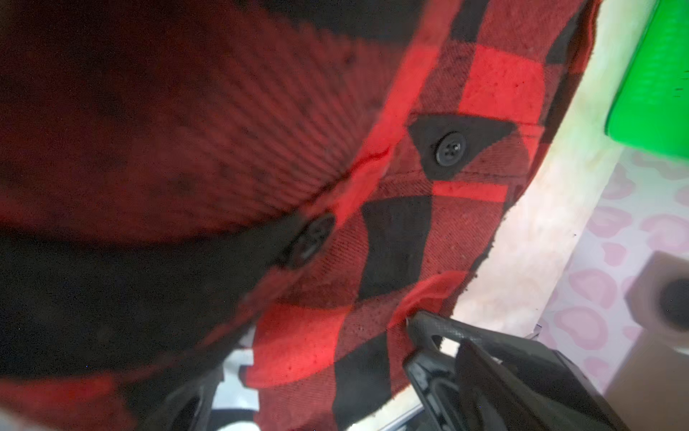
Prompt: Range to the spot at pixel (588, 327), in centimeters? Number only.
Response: 44

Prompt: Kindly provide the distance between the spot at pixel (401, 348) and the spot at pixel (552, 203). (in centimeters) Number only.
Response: 27

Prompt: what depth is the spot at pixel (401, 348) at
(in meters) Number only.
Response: 0.14

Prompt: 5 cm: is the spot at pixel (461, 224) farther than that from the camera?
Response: Yes

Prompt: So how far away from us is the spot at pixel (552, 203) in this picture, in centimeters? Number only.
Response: 28

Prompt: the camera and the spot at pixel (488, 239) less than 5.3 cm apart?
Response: No

